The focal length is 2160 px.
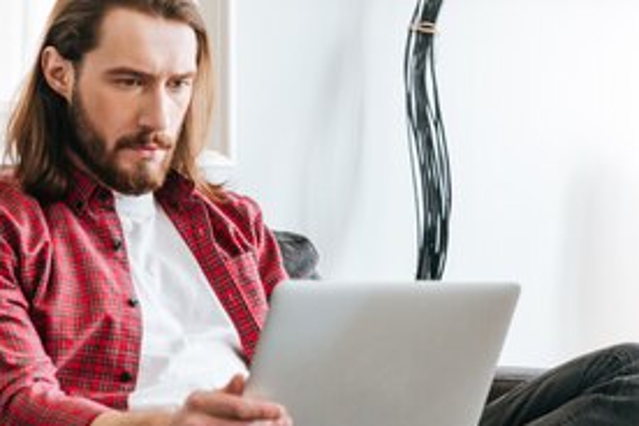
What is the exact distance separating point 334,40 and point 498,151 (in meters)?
0.41

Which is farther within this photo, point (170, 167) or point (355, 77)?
point (355, 77)

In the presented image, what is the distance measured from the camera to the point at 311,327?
2.13 meters

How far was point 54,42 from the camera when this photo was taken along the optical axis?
8.61 feet

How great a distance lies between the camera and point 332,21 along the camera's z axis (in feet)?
11.2

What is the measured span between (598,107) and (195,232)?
4.40ft

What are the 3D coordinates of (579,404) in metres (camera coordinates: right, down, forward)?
(0.30, 0.22, 2.51)

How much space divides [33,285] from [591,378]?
67 cm

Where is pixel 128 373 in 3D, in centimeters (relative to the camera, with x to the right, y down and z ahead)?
(-22, 19, 249)

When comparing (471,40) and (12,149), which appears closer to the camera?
(12,149)

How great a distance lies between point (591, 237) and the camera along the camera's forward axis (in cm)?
384

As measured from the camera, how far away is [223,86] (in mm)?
3193

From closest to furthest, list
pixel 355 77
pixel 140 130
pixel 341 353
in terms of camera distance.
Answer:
pixel 341 353 < pixel 140 130 < pixel 355 77

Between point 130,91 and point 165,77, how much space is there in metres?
0.04

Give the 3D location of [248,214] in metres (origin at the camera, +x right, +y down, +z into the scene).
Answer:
(-0.09, 0.00, 2.79)

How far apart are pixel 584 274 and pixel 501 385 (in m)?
1.01

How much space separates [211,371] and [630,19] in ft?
5.19

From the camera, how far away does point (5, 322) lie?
2.36 m

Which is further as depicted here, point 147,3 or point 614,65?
point 614,65

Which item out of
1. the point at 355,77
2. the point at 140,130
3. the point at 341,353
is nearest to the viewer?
the point at 341,353

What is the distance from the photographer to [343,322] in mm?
2148

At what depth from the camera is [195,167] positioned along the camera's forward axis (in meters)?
2.73

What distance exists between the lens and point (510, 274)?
3692mm
